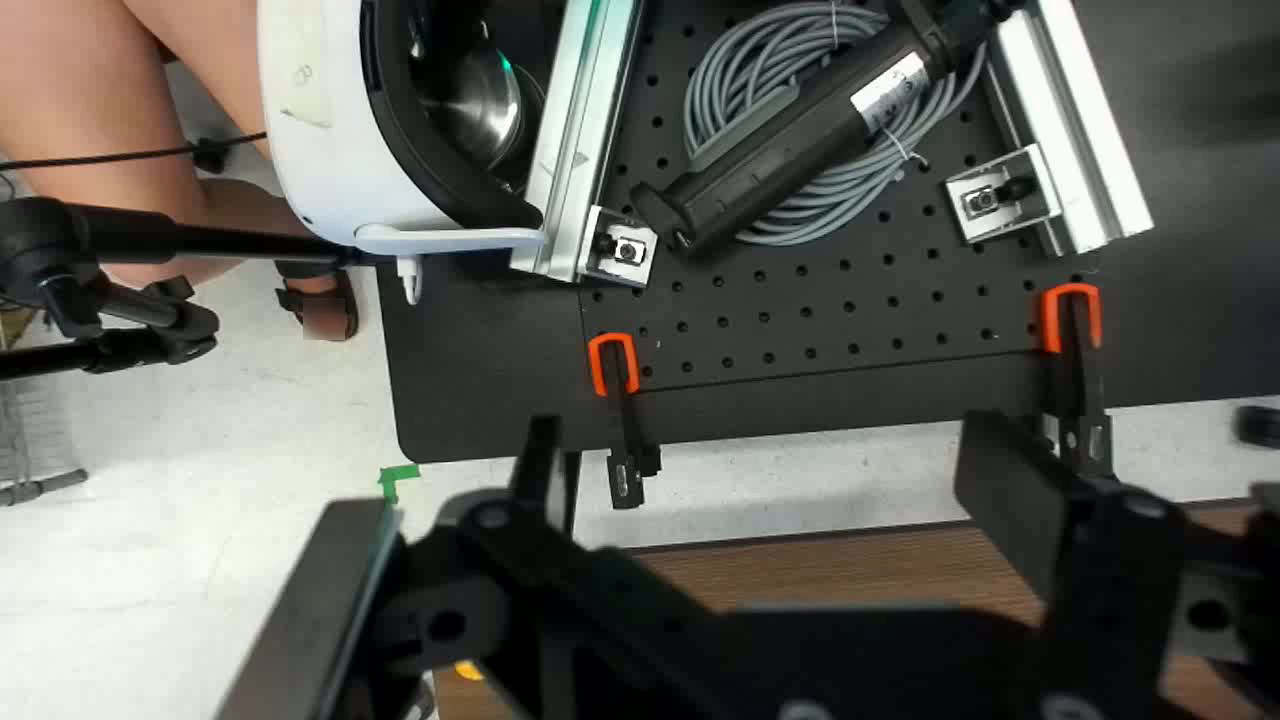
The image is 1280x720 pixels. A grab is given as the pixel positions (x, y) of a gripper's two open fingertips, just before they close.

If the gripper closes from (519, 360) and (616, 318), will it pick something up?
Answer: No

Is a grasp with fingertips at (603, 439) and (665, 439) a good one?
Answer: Yes

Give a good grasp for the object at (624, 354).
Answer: [[602, 419], [650, 410]]

